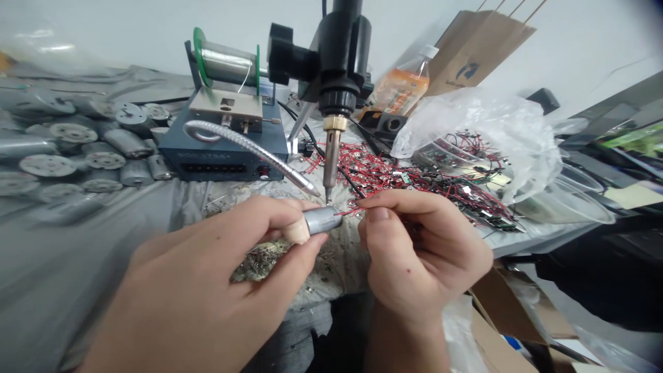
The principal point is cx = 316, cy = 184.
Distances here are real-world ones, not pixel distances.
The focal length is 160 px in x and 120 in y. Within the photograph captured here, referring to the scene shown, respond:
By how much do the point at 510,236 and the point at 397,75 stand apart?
44.8cm

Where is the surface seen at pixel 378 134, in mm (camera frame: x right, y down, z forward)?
(136, -148, 361)

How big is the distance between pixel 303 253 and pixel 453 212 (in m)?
0.092

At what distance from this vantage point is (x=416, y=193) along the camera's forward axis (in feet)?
0.327

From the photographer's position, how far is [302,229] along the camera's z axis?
3.76 inches

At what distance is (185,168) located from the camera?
0.556 feet

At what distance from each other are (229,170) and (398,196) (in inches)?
6.87

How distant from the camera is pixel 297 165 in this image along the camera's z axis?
259 millimetres

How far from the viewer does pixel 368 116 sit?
405 millimetres

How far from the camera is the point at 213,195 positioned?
19.1cm

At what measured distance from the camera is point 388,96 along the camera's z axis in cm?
38.0

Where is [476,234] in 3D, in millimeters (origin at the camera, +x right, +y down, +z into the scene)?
(90, 36, 93)

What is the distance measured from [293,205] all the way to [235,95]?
0.666 ft

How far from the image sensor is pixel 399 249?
0.288 feet

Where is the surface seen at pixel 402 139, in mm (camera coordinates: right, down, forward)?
(156, -111, 298)

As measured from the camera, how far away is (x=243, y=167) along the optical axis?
18.4cm
